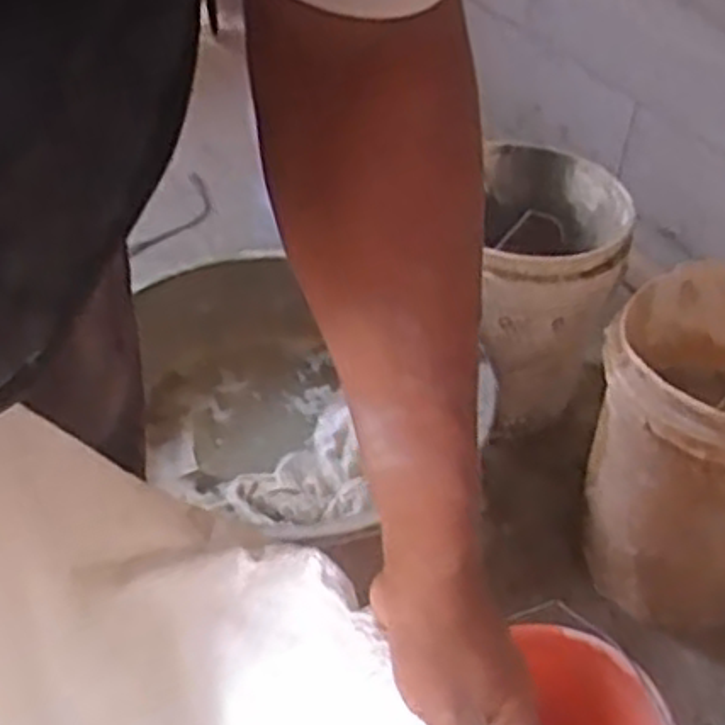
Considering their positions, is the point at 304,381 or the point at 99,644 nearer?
the point at 99,644

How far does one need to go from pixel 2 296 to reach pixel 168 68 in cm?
9.7

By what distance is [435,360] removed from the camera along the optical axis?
407mm

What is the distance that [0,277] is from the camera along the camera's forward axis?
0.865 ft

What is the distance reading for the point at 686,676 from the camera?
1046 mm

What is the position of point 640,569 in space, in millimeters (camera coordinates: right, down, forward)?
(326, 243, 1079)

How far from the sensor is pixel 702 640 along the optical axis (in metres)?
1.099

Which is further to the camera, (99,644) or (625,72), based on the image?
(625,72)

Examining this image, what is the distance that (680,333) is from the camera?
1190mm

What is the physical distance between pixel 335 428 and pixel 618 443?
0.366 metres

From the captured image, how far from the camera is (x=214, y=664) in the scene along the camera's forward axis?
51.3cm

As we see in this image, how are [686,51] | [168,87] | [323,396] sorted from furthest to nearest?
[686,51], [323,396], [168,87]

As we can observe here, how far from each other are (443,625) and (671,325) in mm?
823

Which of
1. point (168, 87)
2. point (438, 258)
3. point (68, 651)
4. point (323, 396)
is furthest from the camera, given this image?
point (323, 396)

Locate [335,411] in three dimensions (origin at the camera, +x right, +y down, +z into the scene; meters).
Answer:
(-0.034, 0.069, 1.245)

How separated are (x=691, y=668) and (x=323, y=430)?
0.535 m

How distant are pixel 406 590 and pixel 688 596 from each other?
0.756 meters

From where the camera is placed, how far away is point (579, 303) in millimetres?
1199

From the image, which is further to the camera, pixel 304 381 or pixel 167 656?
pixel 304 381

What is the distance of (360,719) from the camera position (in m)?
0.481

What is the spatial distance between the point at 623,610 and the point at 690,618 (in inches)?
3.05

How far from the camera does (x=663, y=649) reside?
1.077m

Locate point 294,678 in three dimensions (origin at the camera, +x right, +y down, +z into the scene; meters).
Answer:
(-0.037, 0.174, 0.503)
